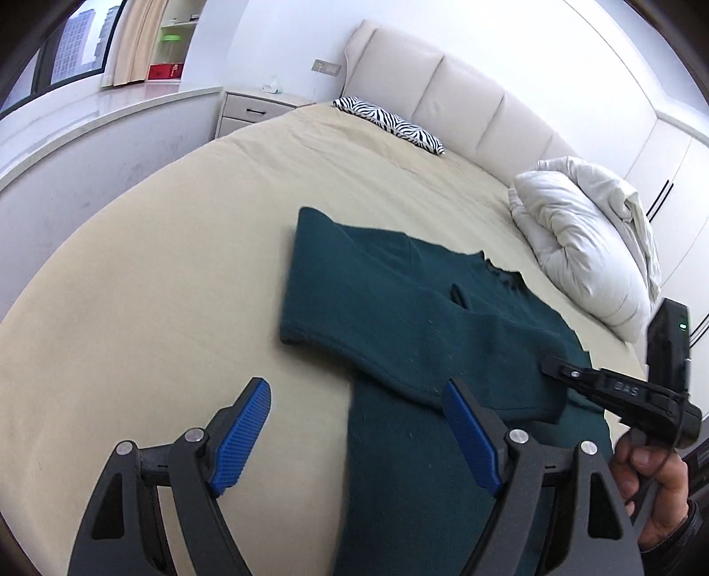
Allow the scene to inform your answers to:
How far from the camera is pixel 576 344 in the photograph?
1.262ft

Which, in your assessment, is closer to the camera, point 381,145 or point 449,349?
point 449,349

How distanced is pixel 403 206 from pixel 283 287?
0.30 m

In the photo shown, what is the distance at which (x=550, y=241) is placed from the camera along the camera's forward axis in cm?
64.1

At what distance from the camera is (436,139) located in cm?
111.6

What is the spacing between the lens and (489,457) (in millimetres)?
65

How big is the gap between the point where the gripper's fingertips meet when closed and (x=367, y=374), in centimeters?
5.0

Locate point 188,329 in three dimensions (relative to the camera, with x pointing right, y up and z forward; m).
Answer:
(-0.109, -0.015, 0.155)

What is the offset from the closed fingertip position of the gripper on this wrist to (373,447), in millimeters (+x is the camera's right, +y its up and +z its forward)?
(12, -49, 18)

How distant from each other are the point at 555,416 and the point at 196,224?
383 millimetres

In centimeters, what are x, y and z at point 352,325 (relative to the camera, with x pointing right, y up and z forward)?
(-0.2, -1.3, 18.9)

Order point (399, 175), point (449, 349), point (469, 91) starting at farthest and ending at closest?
point (469, 91)
point (399, 175)
point (449, 349)

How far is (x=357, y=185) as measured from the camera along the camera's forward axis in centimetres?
41.5

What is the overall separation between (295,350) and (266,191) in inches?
8.72

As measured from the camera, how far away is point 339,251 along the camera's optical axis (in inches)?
9.09

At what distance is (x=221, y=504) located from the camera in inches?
3.86

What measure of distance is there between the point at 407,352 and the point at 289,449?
0.352 ft

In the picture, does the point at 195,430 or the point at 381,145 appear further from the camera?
the point at 381,145

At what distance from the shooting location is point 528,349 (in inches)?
8.64

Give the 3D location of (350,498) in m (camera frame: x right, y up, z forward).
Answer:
(-0.002, -0.105, 0.122)

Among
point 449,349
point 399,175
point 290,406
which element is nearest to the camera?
point 290,406

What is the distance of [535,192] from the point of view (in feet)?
2.15

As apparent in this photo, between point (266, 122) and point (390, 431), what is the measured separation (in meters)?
0.70

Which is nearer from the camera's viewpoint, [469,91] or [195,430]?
[195,430]

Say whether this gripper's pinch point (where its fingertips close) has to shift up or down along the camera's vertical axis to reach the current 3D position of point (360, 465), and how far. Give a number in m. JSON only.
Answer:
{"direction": "down", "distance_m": 0.056}

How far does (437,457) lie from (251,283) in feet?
0.61

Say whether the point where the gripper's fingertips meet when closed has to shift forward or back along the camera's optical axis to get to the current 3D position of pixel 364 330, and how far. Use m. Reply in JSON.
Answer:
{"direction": "forward", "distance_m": 0.060}
